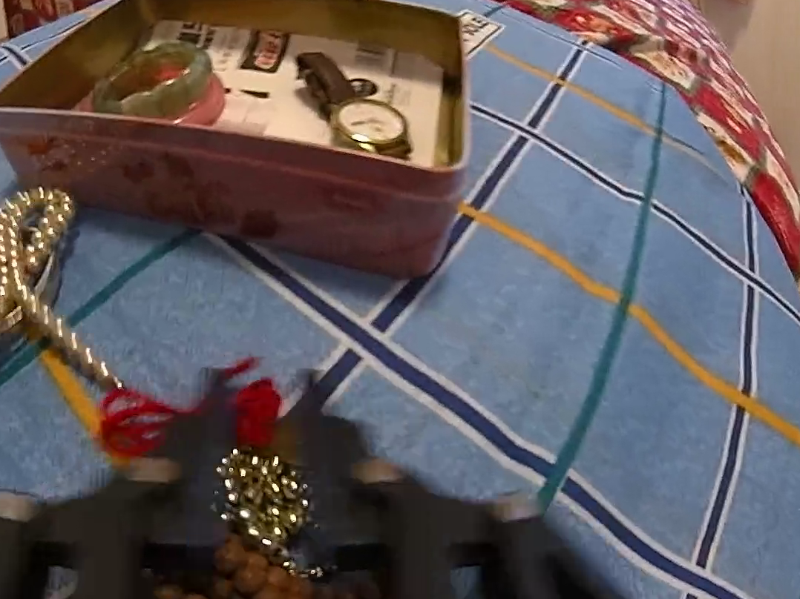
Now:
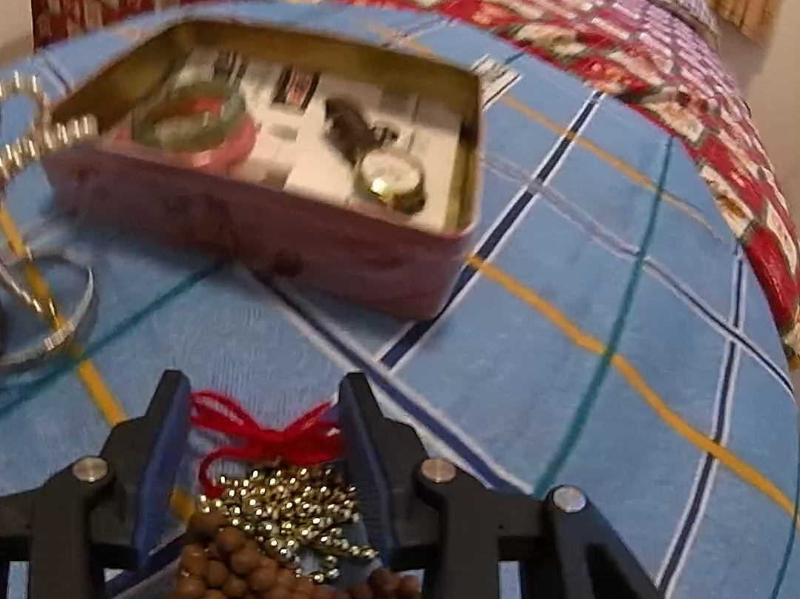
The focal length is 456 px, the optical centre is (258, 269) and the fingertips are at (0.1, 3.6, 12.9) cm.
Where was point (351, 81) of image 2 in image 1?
[323, 39]
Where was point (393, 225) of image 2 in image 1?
[378, 165]
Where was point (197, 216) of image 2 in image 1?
[162, 181]
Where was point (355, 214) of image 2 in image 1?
[336, 154]
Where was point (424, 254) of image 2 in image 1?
[412, 197]
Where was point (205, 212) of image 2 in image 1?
[170, 176]
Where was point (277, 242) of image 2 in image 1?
[250, 202]
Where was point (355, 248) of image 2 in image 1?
[337, 201]
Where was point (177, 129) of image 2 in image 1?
[140, 95]
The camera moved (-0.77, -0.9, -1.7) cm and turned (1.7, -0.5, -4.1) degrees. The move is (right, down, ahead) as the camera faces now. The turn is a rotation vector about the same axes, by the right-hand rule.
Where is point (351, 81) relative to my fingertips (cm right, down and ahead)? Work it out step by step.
Match in image 1: (323, 39)
Lens distortion: too large to triangulate
Estimated depth ~ 26.7 cm
Right of the camera ~ 5.9 cm
Down from the camera ~ -11.9 cm
Offset = (right, down, depth) - fingertips = (5.9, -11.9, 26.7) - (0.1, 3.6, 12.9) = (5.8, -15.5, 13.8) cm
Is that point where the fingertips would close? no
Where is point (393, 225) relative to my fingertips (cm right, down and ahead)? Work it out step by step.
Match in image 1: (378, 165)
Lens distortion: small
Corrected for the turn = (378, 165) rotated by (-1.7, 0.5, 4.1) degrees = (388, 188)
Disparity in y = 188 - 225 = -37 px
Pixels from centre = 188 - 269 = -81 px
Depth = (focal length * move down - pixels from centre * move ahead) / disparity = (456 * (-0.9) - (-81) * (-1.7)) / (-37) = (-410.4 - 137.7) / (-37) = -548.1 / (-37) = 14.8 cm
Right of the camera ~ 4.6 cm
Down from the camera ~ -1.5 cm
Offset = (right, down, depth) - fingertips = (4.6, -1.5, 14.8) - (0.1, 3.6, 12.9) = (4.5, -5.1, 1.9) cm
Is that point where the fingertips would close? no
